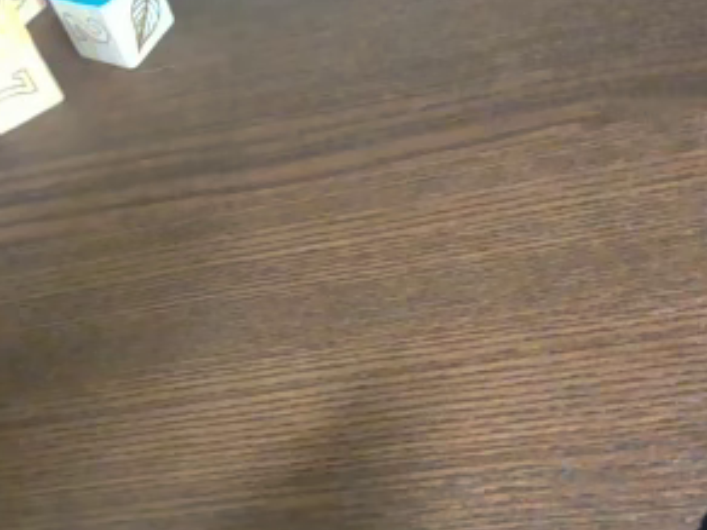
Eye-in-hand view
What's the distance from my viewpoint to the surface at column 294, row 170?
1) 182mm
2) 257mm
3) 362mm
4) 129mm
2) 257mm
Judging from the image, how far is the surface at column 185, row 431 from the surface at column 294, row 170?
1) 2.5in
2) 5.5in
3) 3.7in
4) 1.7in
3) 3.7in
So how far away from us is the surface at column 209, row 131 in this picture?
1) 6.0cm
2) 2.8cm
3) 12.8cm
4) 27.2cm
4) 27.2cm
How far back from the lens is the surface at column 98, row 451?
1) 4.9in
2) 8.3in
2) 8.3in
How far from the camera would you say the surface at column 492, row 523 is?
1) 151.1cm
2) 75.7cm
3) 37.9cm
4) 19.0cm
4) 19.0cm
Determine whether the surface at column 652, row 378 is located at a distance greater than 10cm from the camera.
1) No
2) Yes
2) Yes
